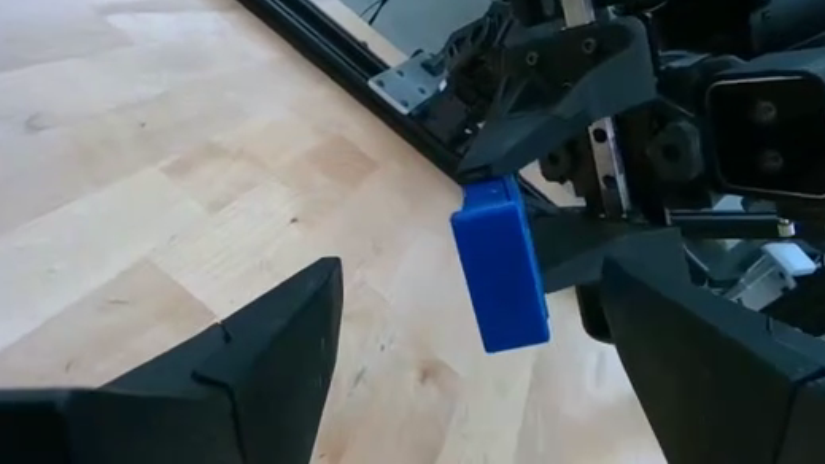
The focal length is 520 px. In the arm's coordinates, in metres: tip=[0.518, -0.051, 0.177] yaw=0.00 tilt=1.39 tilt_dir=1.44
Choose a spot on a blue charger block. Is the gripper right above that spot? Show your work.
Blue charger block: pixel (488, 223)
Spot straight below the gripper: (471, 273)
Error right in the image ≈ -0.001 m
Error up in the image ≈ 0.008 m
Image right, in the arm's axes = (cos(yaw), sin(yaw)) = (cos(0.00), sin(0.00)) = (1.000, 0.000)
Image up, in the arm's axes = (-sin(yaw), cos(yaw)) = (0.000, 1.000)
Move = error right × image right + error up × image up = -0.001 × (1.000, 0.000) + 0.008 × (0.000, 1.000) = (-0.001, 0.008) m
New position = tip + move = (0.518, -0.051) + (-0.001, 0.008) = (0.517, -0.043) m
Length of the move = √((-0.001)² + 0.008²) = 0.008 m
Lined up (within 0.02 m)? 0.008 < 0.02, so yes
